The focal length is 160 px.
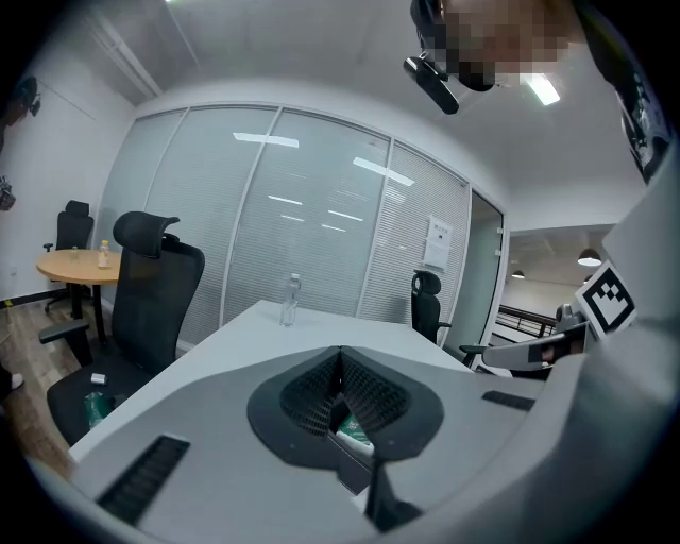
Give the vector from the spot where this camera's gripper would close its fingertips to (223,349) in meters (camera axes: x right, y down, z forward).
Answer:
(-0.342, 0.176, 0.268)

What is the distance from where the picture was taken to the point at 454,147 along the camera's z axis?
145.0cm

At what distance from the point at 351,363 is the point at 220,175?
1609mm

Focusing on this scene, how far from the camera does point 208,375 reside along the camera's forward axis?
26.6cm

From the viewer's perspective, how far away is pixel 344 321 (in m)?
0.89

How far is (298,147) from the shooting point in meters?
1.14

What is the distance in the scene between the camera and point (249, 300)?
45.17 inches

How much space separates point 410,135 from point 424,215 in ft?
3.06

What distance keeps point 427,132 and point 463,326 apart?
251.8 centimetres

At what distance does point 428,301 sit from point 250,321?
101.8cm

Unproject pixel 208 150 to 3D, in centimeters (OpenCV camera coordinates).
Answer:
(-116.4, -107.7, 99.0)

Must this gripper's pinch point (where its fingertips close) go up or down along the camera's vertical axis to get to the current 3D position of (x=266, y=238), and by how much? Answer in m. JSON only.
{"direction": "up", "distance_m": 0.294}

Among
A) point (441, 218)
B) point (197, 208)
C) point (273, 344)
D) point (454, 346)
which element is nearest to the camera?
point (273, 344)

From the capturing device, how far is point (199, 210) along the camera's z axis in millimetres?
1024

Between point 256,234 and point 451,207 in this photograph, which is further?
point 451,207

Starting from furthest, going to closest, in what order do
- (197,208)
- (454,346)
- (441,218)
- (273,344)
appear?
(454,346) → (441,218) → (197,208) → (273,344)

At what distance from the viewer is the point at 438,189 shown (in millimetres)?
1416

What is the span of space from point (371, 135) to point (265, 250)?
1.44 m

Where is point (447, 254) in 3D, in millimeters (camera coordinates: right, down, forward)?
(1126, -162, 1463)

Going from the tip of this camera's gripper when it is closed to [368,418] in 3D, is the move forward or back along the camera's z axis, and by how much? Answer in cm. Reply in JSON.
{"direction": "back", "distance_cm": 4.1}

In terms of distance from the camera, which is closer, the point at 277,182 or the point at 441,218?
the point at 277,182

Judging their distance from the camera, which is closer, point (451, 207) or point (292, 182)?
point (292, 182)

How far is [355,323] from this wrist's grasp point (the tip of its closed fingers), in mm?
824

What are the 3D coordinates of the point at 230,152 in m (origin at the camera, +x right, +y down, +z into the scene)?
(-0.936, -1.017, 1.034)

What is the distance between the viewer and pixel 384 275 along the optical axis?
133.7 cm

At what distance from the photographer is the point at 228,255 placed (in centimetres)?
108.8

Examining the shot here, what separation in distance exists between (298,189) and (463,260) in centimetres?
180.3
